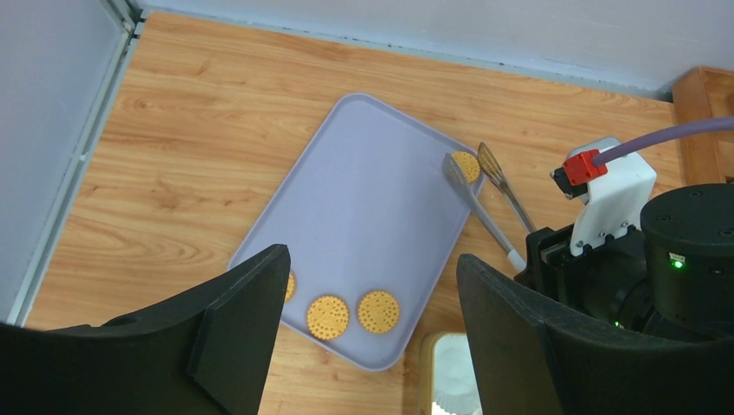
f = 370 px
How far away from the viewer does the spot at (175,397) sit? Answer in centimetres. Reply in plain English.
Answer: The camera sees the spot at (175,397) at a depth of 6.8 centimeters.
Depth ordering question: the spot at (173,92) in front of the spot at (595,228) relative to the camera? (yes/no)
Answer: no
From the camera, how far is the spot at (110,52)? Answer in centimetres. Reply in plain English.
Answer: From where the picture was taken, the spot at (110,52) is about 53.7 centimeters away.
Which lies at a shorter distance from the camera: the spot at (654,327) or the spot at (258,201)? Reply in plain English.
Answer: Looking at the spot at (654,327) and the spot at (258,201), the camera sits closer to the spot at (654,327).
